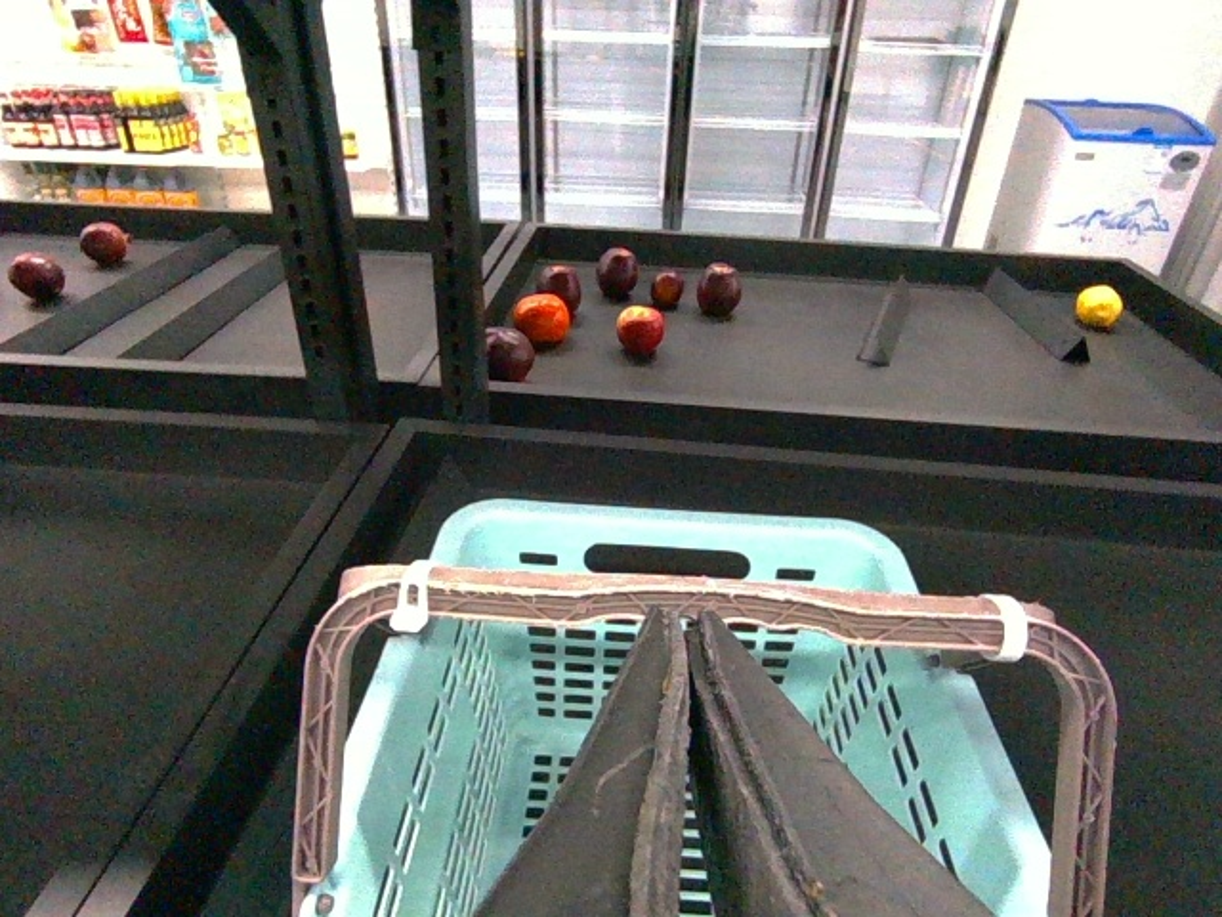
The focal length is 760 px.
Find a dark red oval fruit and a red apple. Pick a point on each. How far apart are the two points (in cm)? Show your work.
Dark red oval fruit: pixel (617, 272), depth ≈ 144.4 cm
Red apple: pixel (638, 325), depth ≈ 120.0 cm
Gap across the image ≈ 15.0 cm
Depth gap = 144.4 - 120.0 = 24.4 cm
Total distance = √(gap across the image² + depth gap²) = √(15.0² + 24.4²) = 28.6 cm
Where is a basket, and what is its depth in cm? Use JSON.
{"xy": [478, 711], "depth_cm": 46.5}
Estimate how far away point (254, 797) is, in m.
0.507
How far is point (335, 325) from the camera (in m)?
0.781
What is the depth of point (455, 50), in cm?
63.7
